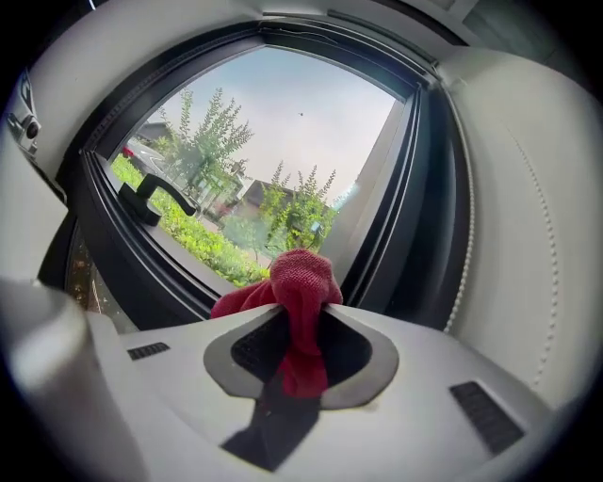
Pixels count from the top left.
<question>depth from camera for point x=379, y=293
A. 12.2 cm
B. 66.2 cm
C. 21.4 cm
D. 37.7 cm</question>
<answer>A</answer>
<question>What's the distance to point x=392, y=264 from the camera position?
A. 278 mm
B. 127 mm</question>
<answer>B</answer>
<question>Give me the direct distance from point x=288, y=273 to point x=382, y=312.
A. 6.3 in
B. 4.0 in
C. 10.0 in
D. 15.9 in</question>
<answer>B</answer>
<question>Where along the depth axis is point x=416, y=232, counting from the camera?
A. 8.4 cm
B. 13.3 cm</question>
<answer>B</answer>
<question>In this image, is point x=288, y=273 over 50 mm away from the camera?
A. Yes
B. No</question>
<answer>A</answer>
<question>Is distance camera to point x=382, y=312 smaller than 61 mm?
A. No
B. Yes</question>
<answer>A</answer>
